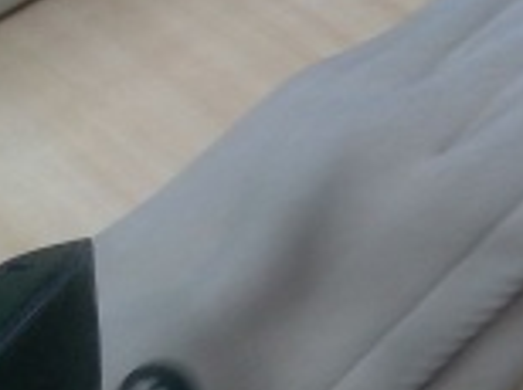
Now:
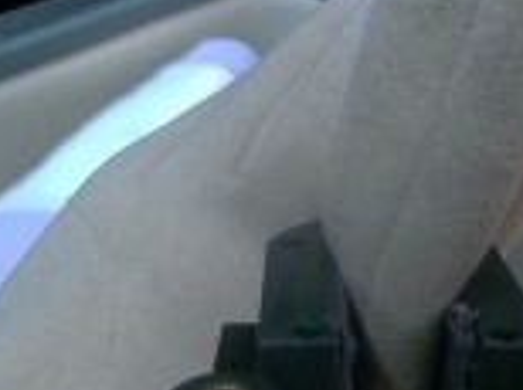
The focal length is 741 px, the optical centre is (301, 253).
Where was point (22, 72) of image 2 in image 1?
out of view
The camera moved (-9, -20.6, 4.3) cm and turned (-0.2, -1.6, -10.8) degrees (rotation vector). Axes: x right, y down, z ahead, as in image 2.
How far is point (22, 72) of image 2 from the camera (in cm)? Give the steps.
Same point in image 1: out of view, so can't triangulate
Depth ≈ 25.0 cm
